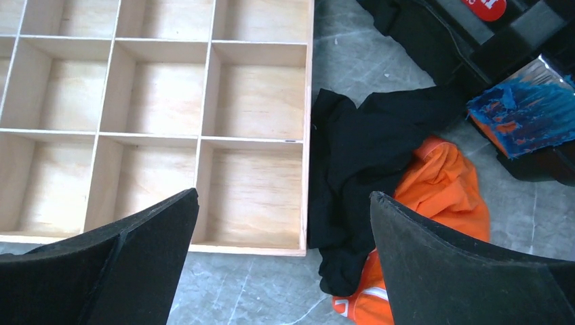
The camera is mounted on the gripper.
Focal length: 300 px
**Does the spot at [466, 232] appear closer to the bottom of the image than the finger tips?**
Yes

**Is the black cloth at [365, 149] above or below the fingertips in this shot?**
Above

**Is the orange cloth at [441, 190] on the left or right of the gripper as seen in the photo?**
Right

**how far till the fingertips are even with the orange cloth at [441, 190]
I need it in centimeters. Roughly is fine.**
9 centimeters

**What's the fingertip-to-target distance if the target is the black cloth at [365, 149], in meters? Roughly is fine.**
0.15 meters

